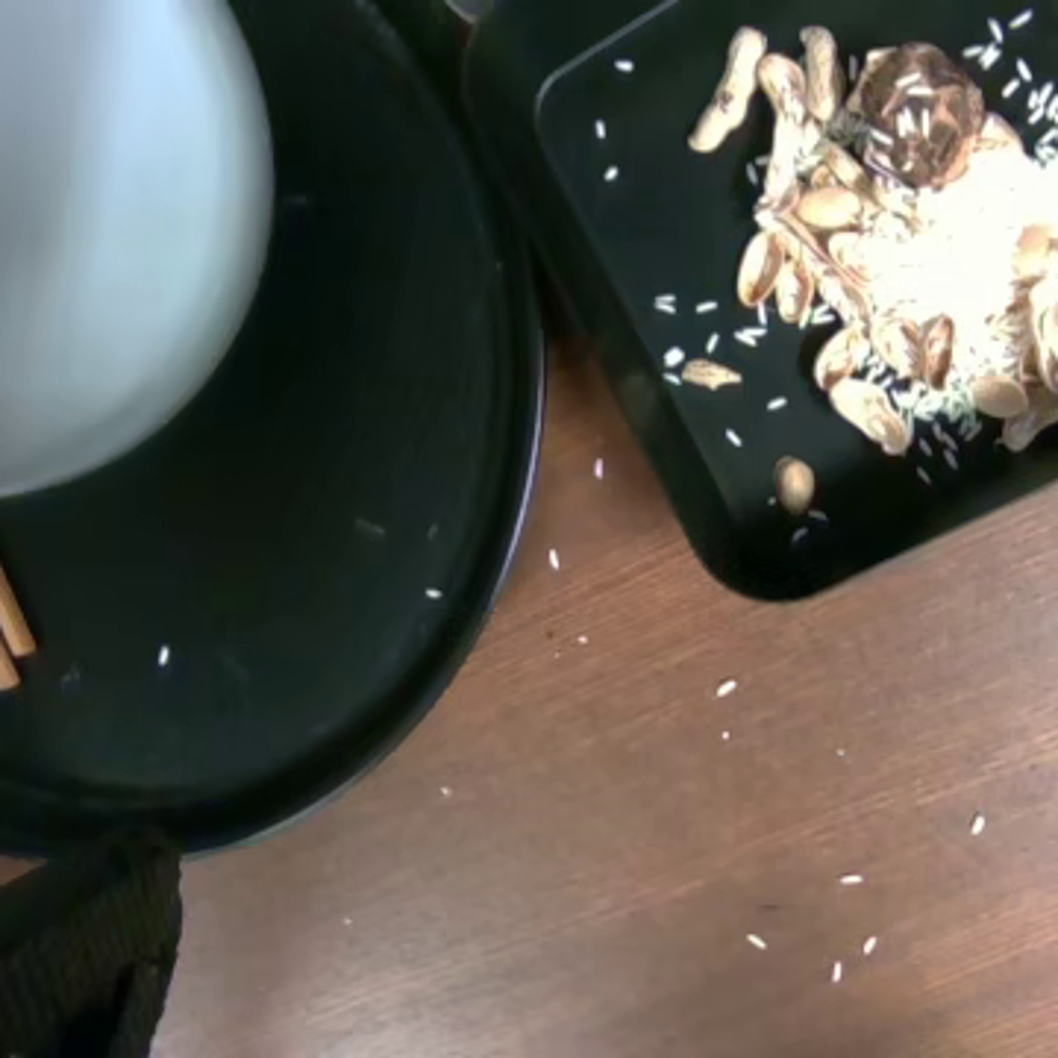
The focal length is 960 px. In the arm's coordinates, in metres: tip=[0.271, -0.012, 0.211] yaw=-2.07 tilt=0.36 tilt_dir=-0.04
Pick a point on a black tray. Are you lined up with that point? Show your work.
Black tray: pixel (324, 495)
Spot straight below the gripper: (736, 578)
Offset right in the image: about -0.143 m
Offset up in the image: about 0.019 m
Image right, in the arm's axes = (cos(yaw), sin(yaw)) = (cos(-2.07), sin(-2.07)) = (-0.479, -0.878)
Image up, in the arm's axes = (-sin(yaw), cos(yaw)) = (0.878, -0.479)
Move = offset right * image right + offset up * image up = -0.143 * (-0.479, -0.878) + 0.019 * (0.878, -0.479) = (0.085, 0.116) m
New position = tip + move = (0.271, -0.012) + (0.085, 0.116) = (0.356, 0.104) m
Length of the move = sqrt(0.085^2 + 0.116^2) = 0.144 m
Lined up (within 0.02 m)? 0.144 >= 0.02, so no
